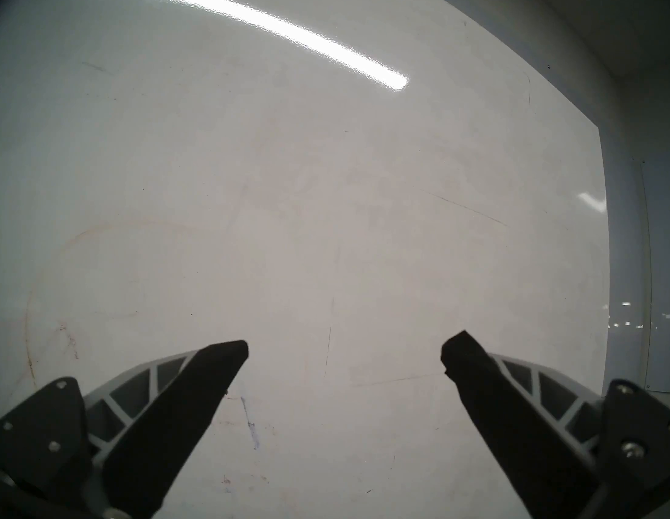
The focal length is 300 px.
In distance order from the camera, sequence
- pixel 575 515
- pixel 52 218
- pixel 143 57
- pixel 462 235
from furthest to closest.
pixel 462 235, pixel 143 57, pixel 52 218, pixel 575 515

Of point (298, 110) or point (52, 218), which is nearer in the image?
point (52, 218)

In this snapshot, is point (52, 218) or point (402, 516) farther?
point (402, 516)

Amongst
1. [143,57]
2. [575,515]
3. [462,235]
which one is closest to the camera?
[575,515]

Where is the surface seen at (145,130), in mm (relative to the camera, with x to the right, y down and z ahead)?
(-141, -97, 206)

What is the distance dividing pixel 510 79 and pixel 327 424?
48.9cm

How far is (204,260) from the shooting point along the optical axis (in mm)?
212

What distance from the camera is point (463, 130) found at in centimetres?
32.4

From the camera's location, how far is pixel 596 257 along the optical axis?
0.41m

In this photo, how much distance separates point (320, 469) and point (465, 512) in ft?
0.64

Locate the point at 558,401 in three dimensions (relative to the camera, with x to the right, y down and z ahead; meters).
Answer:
(0.057, 0.036, 0.065)

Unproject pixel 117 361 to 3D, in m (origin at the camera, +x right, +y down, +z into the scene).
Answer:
(-0.148, 0.068, 0.182)

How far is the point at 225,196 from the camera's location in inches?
8.77

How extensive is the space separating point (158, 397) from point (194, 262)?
15.7 cm

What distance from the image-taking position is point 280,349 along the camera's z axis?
22.4 centimetres

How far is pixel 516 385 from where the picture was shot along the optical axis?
0.07m

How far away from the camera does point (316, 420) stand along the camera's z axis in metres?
0.23

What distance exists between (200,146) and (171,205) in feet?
0.17

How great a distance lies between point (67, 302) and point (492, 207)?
0.40 meters

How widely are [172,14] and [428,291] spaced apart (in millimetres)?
344

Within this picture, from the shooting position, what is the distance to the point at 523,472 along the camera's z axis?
0.202 ft

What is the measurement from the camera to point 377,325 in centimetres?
25.7

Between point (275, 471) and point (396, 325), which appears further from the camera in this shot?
point (396, 325)
